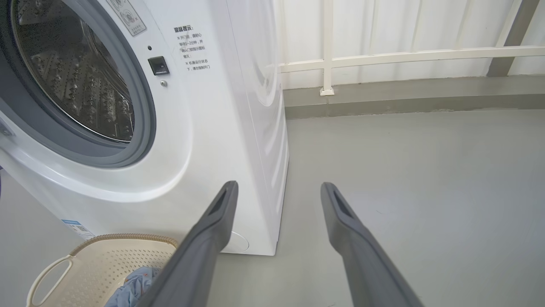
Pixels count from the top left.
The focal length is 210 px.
which of the spot at (61, 114) and the white railing at (404, 56) does the camera see from farther away
the white railing at (404, 56)
Say the depth of the spot at (67, 202).
18.4 inches
Along the viewing direction, how far away is the spot at (167, 111)?
11.7 inches
Out of the spot at (76, 133) and the spot at (303, 208), which is closer in?
the spot at (76, 133)
what is distance between the white railing at (404, 56) and the spot at (76, 133)
45.9 inches
